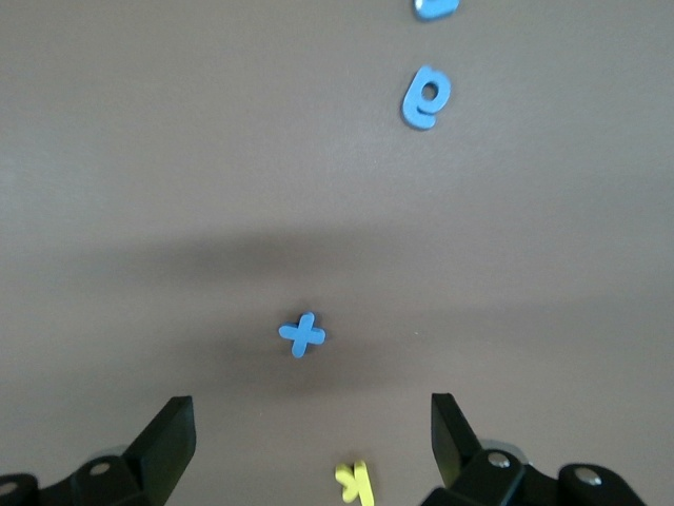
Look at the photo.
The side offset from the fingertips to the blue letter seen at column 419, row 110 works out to 6.1 cm to the right.
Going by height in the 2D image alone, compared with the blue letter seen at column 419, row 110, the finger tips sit lower.
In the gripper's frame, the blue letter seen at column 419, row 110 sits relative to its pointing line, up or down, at 13.7 cm up.
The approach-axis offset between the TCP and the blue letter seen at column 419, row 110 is 10.0 cm.
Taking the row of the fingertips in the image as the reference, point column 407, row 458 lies below it.
